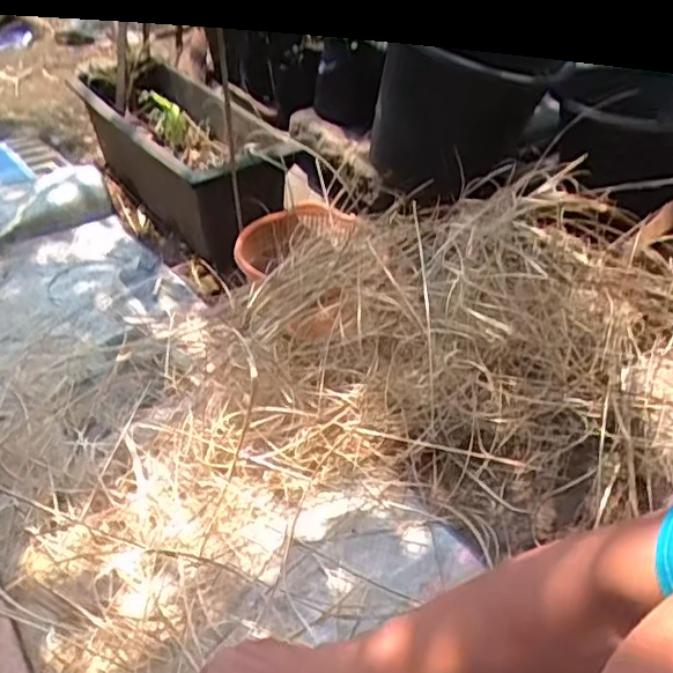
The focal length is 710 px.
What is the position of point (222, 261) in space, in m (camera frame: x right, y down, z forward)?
(-0.211, -0.138, 1.310)

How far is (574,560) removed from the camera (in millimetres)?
411

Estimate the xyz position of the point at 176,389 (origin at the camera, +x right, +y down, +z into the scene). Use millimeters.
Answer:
(-239, 79, 1055)

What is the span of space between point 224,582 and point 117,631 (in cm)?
12.7

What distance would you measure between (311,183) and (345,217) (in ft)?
0.402

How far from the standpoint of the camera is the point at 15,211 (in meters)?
1.482

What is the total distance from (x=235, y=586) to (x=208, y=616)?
0.151ft

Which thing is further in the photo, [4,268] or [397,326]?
[4,268]

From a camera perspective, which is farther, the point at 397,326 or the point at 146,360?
the point at 146,360

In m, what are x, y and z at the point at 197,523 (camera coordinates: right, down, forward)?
(-0.179, 0.240, 0.907)

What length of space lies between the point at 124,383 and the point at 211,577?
0.391 m

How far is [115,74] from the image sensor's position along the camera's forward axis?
1.573 meters

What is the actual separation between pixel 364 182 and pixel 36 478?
71.7cm

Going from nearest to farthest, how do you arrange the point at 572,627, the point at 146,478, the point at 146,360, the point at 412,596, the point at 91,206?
the point at 572,627, the point at 412,596, the point at 146,478, the point at 146,360, the point at 91,206

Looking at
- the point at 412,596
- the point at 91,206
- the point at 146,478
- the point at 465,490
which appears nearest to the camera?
the point at 412,596

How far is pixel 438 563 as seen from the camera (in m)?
0.805

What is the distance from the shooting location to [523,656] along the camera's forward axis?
425 millimetres

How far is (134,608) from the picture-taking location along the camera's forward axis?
0.811m

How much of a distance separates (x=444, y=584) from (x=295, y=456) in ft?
0.782

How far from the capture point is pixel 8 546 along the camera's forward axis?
90.6cm

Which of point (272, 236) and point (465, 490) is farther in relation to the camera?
point (272, 236)

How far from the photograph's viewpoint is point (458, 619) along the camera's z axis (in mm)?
455

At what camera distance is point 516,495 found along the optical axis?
88.9 cm
